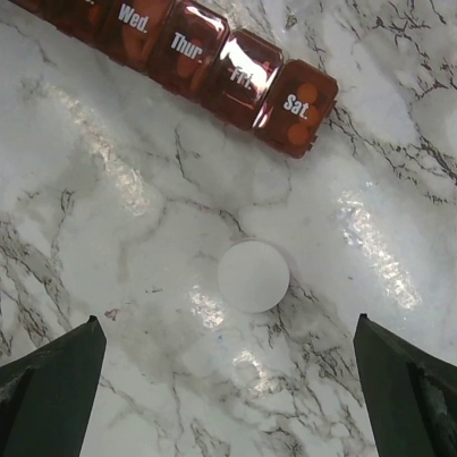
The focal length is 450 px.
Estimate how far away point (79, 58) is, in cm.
23.3
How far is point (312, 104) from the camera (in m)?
0.20
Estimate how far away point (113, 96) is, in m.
0.23
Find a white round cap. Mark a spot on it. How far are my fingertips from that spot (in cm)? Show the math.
Where the fingertips would meet: pixel (227, 333), depth ≈ 14.9 cm
White round cap: pixel (253, 276), depth ≈ 23.6 cm
Ahead = object depth − fingertip depth = 23.6 − 14.9 = 8.7 cm
Right of the fingertips ≈ 1.0 cm
Down from the fingertips ≈ -1.9 cm
Distance = √(ahead² + right² + down²) = √(8.7² + 1.0² + (-1.9)²) = 9.0 cm
